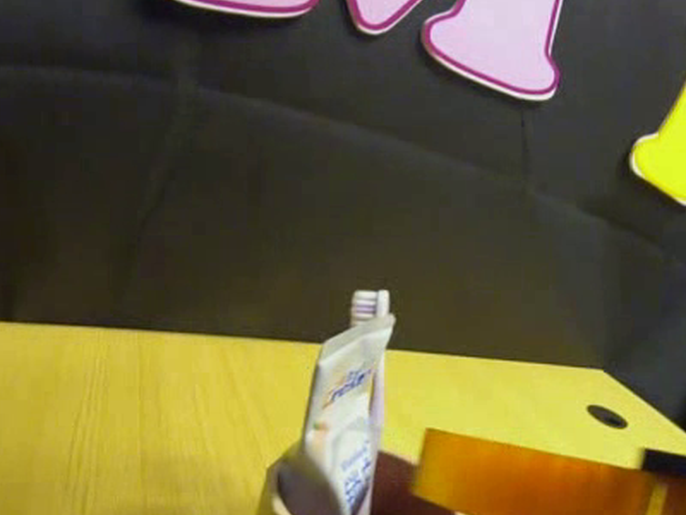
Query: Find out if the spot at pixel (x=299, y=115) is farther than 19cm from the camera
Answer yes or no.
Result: Yes.
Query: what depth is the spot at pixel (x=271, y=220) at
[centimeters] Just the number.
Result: 45.6
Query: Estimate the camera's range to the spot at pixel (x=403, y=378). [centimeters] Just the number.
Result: 50.6
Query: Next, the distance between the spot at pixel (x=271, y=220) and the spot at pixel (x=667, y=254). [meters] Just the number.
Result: 0.507
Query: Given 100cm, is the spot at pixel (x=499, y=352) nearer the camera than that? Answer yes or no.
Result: Yes.
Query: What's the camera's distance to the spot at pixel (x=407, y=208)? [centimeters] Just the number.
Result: 49.0
